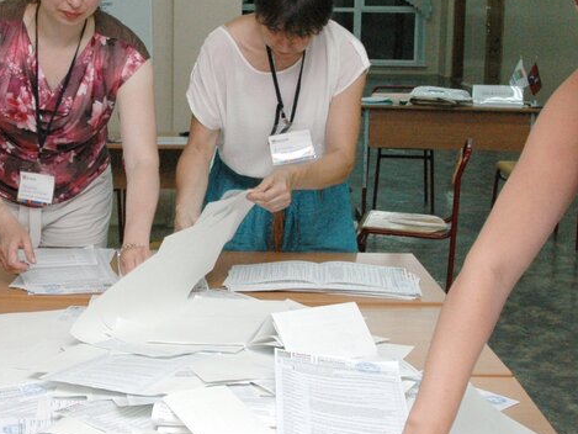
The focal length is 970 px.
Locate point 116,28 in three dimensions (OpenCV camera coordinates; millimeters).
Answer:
(-436, -477, 2405)

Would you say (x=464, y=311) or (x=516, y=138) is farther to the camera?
(x=516, y=138)

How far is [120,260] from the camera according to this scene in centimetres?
222

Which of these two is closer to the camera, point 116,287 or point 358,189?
point 116,287

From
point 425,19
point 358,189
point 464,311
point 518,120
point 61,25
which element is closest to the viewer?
point 464,311

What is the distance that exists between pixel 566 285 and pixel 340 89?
3.01 metres

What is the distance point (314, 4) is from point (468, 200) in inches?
207

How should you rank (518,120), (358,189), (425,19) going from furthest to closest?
(425,19) → (358,189) → (518,120)

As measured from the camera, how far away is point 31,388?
1532 millimetres

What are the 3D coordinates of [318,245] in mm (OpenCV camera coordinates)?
(76, 78, 2690)

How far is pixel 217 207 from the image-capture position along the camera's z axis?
7.01ft

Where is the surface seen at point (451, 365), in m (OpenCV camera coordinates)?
(0.20, 0.19, 1.30)

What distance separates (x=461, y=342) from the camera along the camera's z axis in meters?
1.33

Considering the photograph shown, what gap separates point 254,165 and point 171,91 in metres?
3.17

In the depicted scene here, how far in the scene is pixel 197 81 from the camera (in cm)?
262

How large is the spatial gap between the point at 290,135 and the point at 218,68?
0.28 metres

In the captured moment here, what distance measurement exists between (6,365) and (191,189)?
2.95 feet

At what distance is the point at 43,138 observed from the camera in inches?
92.6

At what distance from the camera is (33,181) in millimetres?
2333

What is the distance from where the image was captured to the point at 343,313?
6.07 feet

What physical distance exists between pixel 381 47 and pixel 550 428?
17353 mm

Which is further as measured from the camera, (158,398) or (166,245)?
(166,245)

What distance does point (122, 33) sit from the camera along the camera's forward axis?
7.89ft
